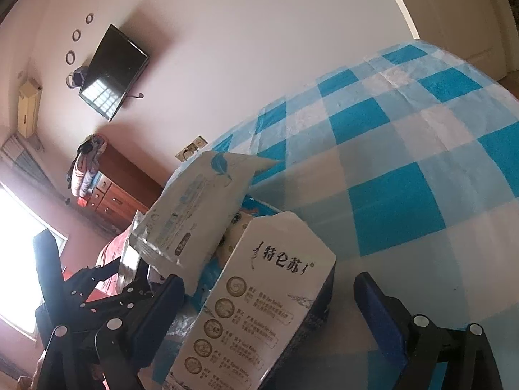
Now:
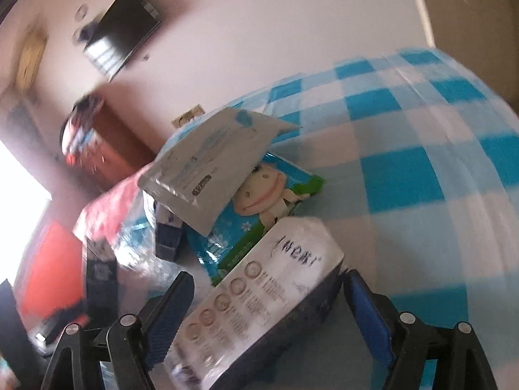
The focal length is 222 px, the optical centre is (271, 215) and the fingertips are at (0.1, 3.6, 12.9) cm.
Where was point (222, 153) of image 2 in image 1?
[199, 207]
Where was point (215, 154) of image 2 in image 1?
[193, 209]
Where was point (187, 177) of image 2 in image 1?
[170, 236]
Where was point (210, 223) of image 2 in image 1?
[194, 282]
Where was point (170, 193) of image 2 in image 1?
[156, 253]
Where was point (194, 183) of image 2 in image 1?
[176, 242]
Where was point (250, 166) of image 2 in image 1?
[228, 216]
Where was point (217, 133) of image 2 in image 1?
[194, 184]
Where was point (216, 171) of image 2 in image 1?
[195, 228]
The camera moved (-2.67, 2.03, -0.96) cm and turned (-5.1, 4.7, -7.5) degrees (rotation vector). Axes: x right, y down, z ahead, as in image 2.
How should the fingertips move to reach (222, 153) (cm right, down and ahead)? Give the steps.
In image 1: (199, 207)
Lens distortion: small
With the camera's turn undone = (199, 207) rotated by (5.1, -4.7, 7.5) degrees = (181, 176)
Disparity in x = 181 - 222 = -41 px
Pixels from centre = 181 - 271 = -90 px
Depth = (focal length * move right - pixels from centre * move ahead) / disparity = (222 * (-2.67) - (-90) * (-0.96)) / (-41) = (-592.74 - 86.4) / (-41) = -679.14 / (-41) = 16.6 cm
Right of the camera ≈ -3.8 cm
Down from the camera ≈ -4.8 cm
From the fingertips = (right, down, depth) - fingertips = (-3.8, -4.8, 16.6) - (0.1, 3.6, 12.9) = (-3.9, -8.4, 3.7) cm
Between the fingers? no
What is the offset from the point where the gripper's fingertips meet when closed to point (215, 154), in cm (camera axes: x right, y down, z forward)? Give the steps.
In image 1: (193, 209)
Lens distortion: small
With the camera's turn undone = (193, 209) rotated by (5.1, -4.7, 7.5) degrees = (174, 177)
Disparity in x = 174 - 215 = -41 px
Pixels from centre = 174 - 271 = -97 px
Depth = (focal length * move right - pixels from centre * move ahead) / disparity = (222 * (-2.67) - (-97) * (-0.96)) / (-41) = (-592.74 - 93.12) / (-41) = -685.86 / (-41) = 16.7 cm
Right of the camera ≈ -4.4 cm
Down from the camera ≈ -4.8 cm
From the fingertips = (right, down, depth) - fingertips = (-4.4, -4.8, 16.7) - (0.1, 3.6, 12.9) = (-4.5, -8.4, 3.8) cm
Between the fingers? no
